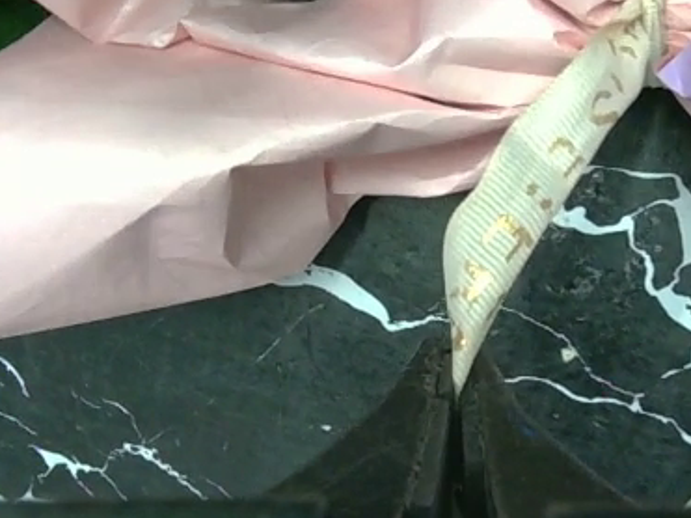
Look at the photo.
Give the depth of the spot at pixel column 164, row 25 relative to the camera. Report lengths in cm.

Maybe 15.6 centimetres.

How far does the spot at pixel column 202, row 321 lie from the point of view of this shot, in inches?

Approximately 8.4 inches.

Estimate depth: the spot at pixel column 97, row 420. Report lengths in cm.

About 22.6 centimetres.

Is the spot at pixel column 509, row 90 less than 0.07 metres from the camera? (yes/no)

No

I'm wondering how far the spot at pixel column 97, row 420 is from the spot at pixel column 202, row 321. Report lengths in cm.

~4.2 centimetres

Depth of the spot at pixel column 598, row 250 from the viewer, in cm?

I'd say 18.0 centimetres.

